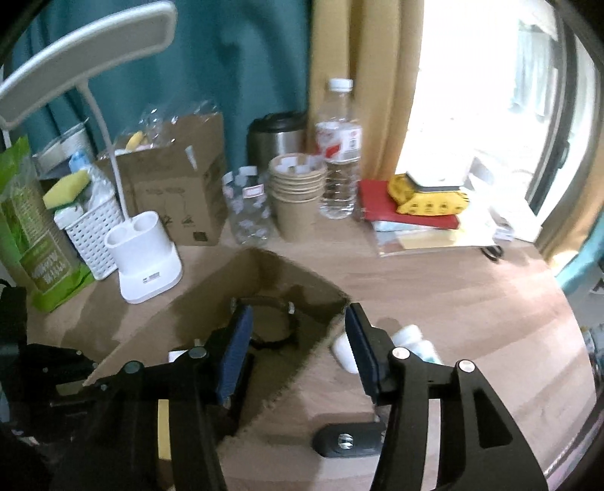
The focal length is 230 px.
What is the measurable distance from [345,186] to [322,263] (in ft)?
0.420

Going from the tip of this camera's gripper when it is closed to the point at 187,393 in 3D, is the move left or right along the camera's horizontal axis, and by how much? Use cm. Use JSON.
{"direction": "left", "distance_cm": 3.5}

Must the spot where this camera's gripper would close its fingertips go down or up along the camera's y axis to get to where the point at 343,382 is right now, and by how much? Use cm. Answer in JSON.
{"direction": "down", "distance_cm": 9.8}

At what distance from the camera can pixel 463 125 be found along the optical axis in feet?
4.933

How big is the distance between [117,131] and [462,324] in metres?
0.630

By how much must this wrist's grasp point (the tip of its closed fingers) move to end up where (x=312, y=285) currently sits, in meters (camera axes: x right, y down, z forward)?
(0.012, 0.000, 0.094)

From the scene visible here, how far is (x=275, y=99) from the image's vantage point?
0.307 meters

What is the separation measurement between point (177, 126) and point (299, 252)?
10.44 inches

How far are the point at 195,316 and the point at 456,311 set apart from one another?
1.042 feet

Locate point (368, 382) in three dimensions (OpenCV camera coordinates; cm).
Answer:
(2.5, 4.8, 7.0)

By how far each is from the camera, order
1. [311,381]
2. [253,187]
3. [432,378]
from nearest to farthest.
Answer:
1. [432,378]
2. [311,381]
3. [253,187]

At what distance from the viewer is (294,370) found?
0.678 feet

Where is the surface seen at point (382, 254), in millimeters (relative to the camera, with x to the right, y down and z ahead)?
(123, 11, 328)

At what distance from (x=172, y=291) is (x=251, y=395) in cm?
17.4

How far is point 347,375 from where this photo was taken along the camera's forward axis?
20.7 cm

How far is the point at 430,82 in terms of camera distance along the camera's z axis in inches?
54.79

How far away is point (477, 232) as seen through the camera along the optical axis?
1.121ft

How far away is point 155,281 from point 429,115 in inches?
88.31

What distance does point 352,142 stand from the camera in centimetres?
30.2

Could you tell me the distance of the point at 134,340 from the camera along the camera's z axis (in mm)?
161

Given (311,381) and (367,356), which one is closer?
(367,356)

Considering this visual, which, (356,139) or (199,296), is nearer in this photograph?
(199,296)

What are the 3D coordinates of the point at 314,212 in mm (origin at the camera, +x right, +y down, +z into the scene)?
(22, -47, 313)

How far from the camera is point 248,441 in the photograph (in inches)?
6.11

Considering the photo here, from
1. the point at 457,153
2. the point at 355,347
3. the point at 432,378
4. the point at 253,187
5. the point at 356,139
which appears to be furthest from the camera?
the point at 457,153

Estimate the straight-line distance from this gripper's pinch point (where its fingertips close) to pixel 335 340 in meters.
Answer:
0.115

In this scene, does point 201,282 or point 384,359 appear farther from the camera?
point 201,282
